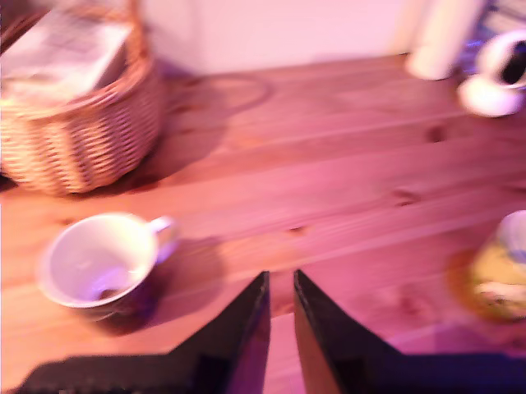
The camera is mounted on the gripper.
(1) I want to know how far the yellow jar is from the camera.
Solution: 33.7 cm
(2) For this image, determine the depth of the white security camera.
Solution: 55.2 cm
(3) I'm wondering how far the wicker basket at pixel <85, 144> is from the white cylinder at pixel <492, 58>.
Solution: 55.1 cm
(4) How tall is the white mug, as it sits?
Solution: 8.0 cm
